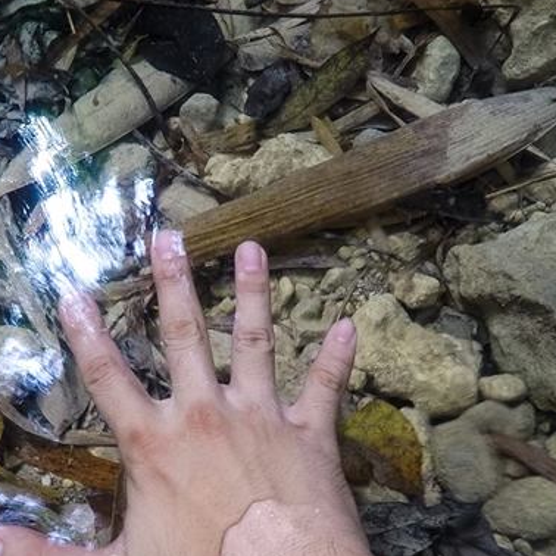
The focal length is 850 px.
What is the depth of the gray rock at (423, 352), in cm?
43.4
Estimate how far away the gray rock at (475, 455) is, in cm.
41.9
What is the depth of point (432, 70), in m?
0.493
